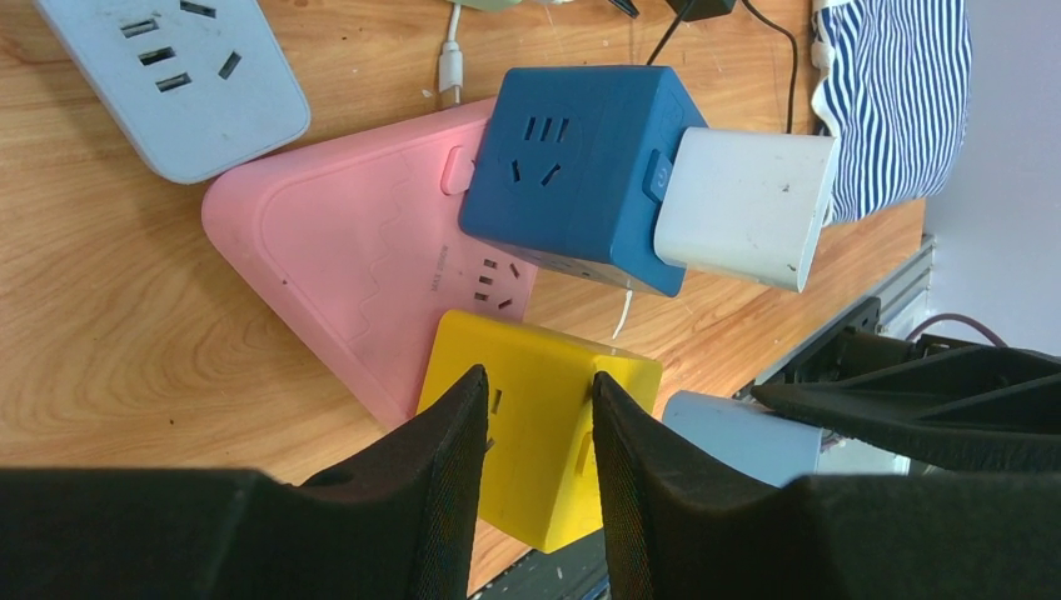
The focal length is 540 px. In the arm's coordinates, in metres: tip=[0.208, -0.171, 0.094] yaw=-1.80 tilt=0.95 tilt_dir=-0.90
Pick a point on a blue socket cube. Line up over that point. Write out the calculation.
Blue socket cube: at (587, 128)
Spot straight below the gripper: (510, 362)
Error right in the image ≈ 0.023 m
Error up in the image ≈ 0.067 m
Image right, in the arm's axes = (cos(yaw), sin(yaw)) = (cos(-1.80), sin(-1.80)) = (-0.227, -0.974)
Image up, in the arm's axes = (-sin(yaw), cos(yaw)) = (0.974, -0.227)
Move = error right * image right + error up * image up = 0.023 * (-0.227, -0.974) + 0.067 * (0.974, -0.227) = (0.060, -0.038) m
Goal = tip + move = (0.208, -0.171) + (0.060, -0.038) = (0.268, -0.209) m
Length of the move = sqrt(0.060^2 + (-0.038)^2) = 0.071 m
Lined up before moving (within 0.02 m)? 0.071 >= 0.02, so no
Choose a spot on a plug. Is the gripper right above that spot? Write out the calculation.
Plug: at (182, 63)
Spot straight below the gripper: (510, 362)
Error right in the image ≈ -0.070 m
Error up in the image ≈ 0.078 m
Image right, in the arm's axes = (cos(yaw), sin(yaw)) = (cos(-1.80), sin(-1.80)) = (-0.227, -0.974)
Image up, in the arm's axes = (-sin(yaw), cos(yaw)) = (0.974, -0.227)
Move = error right * image right + error up * image up = -0.070 * (-0.227, -0.974) + 0.078 * (0.974, -0.227) = (0.092, 0.050) m
Goal = tip + move = (0.208, -0.171) + (0.092, 0.050) = (0.300, -0.121) m
Length of the move = sqrt(0.092^2 + 0.050^2) = 0.105 m
Lined up (within 0.02 m)? 0.105 >= 0.02, so no
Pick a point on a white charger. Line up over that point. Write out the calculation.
White charger: at (746, 206)
Spot straight below the gripper: (510, 362)
Error right in the image ≈ 0.049 m
Error up in the image ≈ 0.046 m
Image right, in the arm's axes = (cos(yaw), sin(yaw)) = (cos(-1.80), sin(-1.80)) = (-0.227, -0.974)
Image up, in the arm's axes = (-sin(yaw), cos(yaw)) = (0.974, -0.227)
Move = error right * image right + error up * image up = 0.049 * (-0.227, -0.974) + 0.046 * (0.974, -0.227) = (0.034, -0.058) m
Goal = tip + move = (0.208, -0.171) + (0.034, -0.058) = (0.242, -0.229) m
Length of the move = sqrt(0.034^2 + (-0.058)^2) = 0.067 m
Lined up before moving (within 0.02 m)? 0.067 >= 0.02, so no
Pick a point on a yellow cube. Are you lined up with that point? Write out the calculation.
Yellow cube: at (539, 494)
Spot straight below the gripper: (510, 362)
Error right in the image ≈ -0.001 m
Error up in the image ≈ -0.035 m
Image right, in the arm's axes = (cos(yaw), sin(yaw)) = (cos(-1.80), sin(-1.80)) = (-0.227, -0.974)
Image up, in the arm's axes = (-sin(yaw), cos(yaw)) = (0.974, -0.227)
Move = error right * image right + error up * image up = -0.001 * (-0.227, -0.974) + (-0.035) * (0.974, -0.227) = (-0.034, 0.009) m
Goal = tip + move = (0.208, -0.171) + (-0.034, 0.009) = (0.174, -0.162) m
Length of the move = sqrt((-0.034)^2 + 0.009^2) = 0.035 m
Lined up (within 0.02 m)? 0.035 >= 0.02, so no
